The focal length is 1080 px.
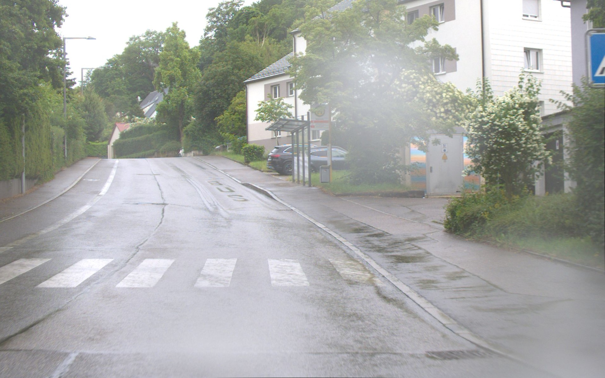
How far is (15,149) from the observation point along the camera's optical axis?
3609 cm

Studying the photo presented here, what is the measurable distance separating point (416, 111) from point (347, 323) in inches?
1174

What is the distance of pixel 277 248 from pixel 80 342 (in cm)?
992

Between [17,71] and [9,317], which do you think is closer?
[9,317]

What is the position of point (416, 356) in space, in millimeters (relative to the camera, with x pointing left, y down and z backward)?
(-957, 1402, -8907)

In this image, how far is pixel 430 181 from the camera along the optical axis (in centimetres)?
4259

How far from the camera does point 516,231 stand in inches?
720

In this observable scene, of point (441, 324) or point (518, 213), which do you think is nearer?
point (441, 324)

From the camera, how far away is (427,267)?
1582 centimetres

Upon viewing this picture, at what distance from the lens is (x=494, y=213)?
19579 millimetres

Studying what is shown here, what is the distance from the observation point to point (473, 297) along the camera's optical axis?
12.4 meters

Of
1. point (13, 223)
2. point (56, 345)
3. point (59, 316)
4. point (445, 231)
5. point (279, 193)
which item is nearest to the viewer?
point (56, 345)

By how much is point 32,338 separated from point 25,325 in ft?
2.59

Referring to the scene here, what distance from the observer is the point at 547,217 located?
1737 cm

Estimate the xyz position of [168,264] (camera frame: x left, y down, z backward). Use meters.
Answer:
(2.02, 1.21, -16.52)

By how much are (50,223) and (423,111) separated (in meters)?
18.2

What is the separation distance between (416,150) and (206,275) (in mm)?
28213

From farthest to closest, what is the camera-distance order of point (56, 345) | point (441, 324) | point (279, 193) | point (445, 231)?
1. point (279, 193)
2. point (445, 231)
3. point (441, 324)
4. point (56, 345)

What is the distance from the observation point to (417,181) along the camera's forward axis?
42.5 m

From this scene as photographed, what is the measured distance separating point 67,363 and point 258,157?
204 feet

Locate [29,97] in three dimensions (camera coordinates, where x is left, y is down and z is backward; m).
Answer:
(7.93, -2.54, -31.56)

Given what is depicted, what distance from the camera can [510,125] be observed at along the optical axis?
62.3 ft

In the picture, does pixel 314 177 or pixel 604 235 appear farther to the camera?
pixel 314 177
